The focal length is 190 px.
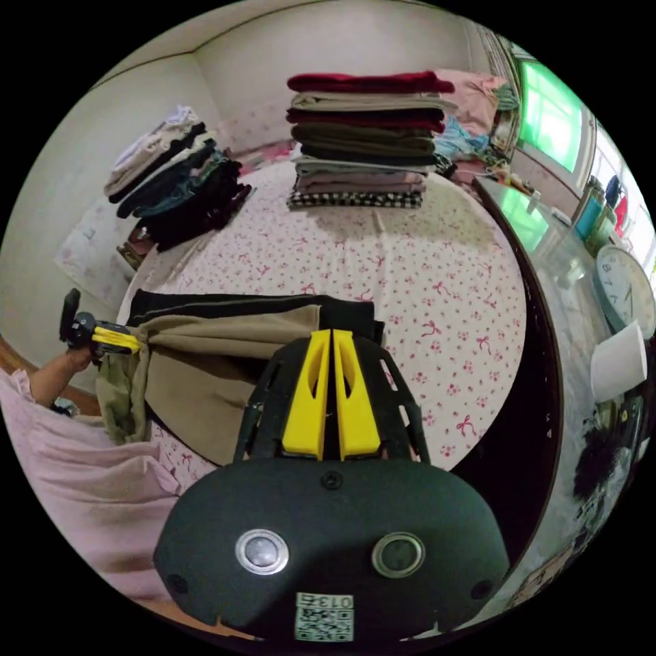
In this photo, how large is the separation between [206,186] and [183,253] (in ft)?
0.859

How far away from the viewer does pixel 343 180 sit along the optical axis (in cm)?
44.6

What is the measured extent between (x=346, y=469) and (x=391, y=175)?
0.624m

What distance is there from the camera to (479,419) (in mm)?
226

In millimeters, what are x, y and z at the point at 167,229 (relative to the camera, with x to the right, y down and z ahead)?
(-654, -426, 550)

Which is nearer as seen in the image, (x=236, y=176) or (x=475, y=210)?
(x=475, y=210)

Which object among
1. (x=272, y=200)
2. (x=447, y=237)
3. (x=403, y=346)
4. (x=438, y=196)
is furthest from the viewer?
(x=272, y=200)

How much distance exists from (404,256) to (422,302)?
4.89 inches

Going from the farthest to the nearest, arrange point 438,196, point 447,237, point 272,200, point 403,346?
point 272,200 → point 438,196 → point 447,237 → point 403,346

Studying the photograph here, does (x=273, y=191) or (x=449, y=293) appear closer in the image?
(x=449, y=293)

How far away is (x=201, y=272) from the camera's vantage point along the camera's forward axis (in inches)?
19.16

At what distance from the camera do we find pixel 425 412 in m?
0.250

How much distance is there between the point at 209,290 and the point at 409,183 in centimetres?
62.6

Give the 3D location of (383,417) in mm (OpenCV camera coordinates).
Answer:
(22, 32, 68)

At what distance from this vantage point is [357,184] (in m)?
0.449

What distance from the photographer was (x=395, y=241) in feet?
1.339

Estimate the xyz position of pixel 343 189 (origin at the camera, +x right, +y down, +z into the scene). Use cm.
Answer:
(4.7, -42.2, 46.9)

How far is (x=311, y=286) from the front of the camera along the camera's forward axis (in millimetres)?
383

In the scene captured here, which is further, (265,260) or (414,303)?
(265,260)

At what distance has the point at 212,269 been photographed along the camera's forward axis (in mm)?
479

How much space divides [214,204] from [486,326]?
34.54 inches

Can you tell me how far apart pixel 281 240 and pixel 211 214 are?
35.4 cm

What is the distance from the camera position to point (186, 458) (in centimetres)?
26.3
